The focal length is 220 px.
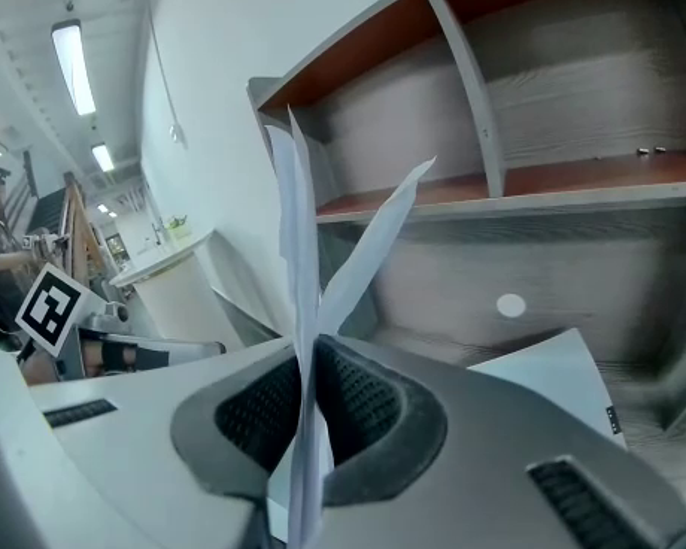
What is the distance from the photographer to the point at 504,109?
0.207 meters

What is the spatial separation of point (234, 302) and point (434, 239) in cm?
165.4

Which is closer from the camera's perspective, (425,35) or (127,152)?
(425,35)

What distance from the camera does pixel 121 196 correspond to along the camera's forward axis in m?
2.976

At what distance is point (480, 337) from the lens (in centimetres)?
42.6

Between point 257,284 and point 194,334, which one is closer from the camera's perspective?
point 194,334

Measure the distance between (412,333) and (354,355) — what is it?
1.574 feet

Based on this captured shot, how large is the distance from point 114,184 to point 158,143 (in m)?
3.198

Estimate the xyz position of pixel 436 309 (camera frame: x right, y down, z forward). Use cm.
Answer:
(19.1, 7.6, 46.1)

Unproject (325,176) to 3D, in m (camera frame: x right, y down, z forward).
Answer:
(-0.033, -0.196, 0.424)

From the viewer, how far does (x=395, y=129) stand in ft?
1.026

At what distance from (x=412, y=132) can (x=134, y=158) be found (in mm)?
4837

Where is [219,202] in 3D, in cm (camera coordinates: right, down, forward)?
(-59.0, -33.2, 94.4)

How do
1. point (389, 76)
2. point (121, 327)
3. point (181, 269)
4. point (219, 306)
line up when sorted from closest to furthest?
point (121, 327) < point (389, 76) < point (181, 269) < point (219, 306)

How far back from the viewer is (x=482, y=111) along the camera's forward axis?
0.472 ft

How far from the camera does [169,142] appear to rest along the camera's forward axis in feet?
3.648

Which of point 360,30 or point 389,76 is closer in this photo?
point 360,30

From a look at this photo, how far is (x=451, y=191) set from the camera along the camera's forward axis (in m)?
0.240

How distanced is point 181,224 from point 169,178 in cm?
65.4

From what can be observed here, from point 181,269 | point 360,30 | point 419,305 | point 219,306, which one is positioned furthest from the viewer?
point 219,306

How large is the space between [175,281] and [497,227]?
96.0 centimetres

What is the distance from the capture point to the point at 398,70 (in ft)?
0.824

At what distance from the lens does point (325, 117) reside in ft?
1.212
